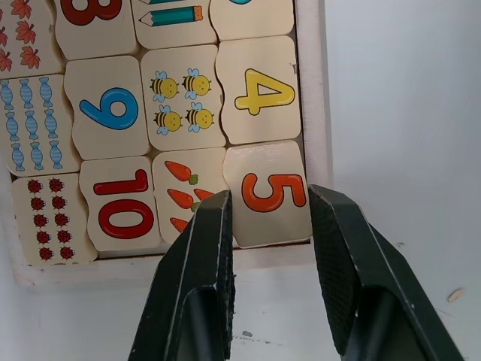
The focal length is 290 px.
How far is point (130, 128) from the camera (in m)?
0.11
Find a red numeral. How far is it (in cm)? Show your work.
Position in the image: (279, 180)
Edges: (273, 210), (274, 175)
Span in pixels = sqrt((274 - 273)^2 + (210 - 175)^2) = 35 px
Actual span ≈ 1.3 cm
Depth = focal length * actual span / span in pixels = 290 * 1.3 / 35 = 10.8 cm
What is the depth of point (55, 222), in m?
0.11
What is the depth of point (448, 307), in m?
0.12
